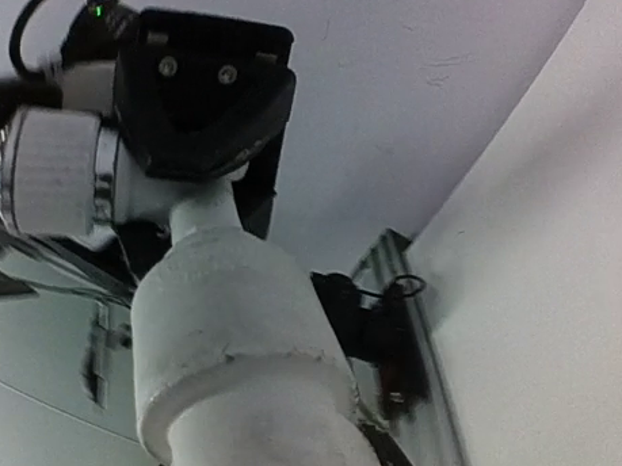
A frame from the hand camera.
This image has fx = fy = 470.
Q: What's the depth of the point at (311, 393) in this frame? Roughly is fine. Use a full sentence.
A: From the viewpoint of this photo, the point at (311, 393) is 7cm away.
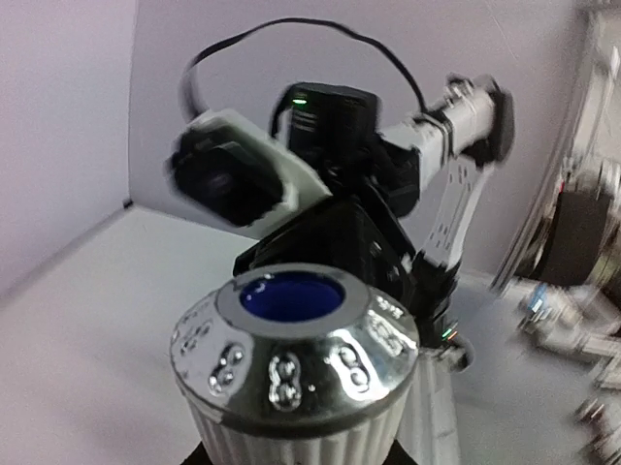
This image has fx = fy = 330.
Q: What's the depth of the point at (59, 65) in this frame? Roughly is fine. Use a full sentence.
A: From the viewpoint of this photo, the point at (59, 65) is 49cm away.
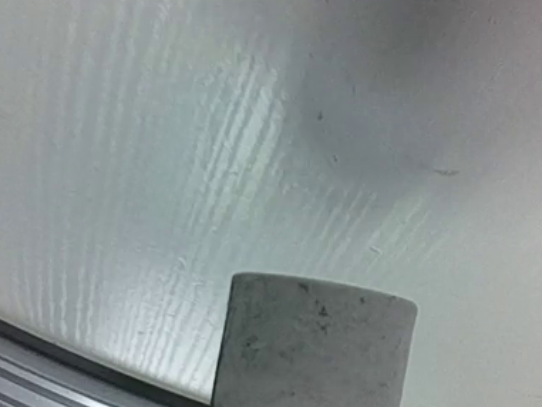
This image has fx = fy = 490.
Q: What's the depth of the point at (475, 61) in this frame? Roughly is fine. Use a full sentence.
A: From the viewpoint of this photo, the point at (475, 61) is 11cm away.
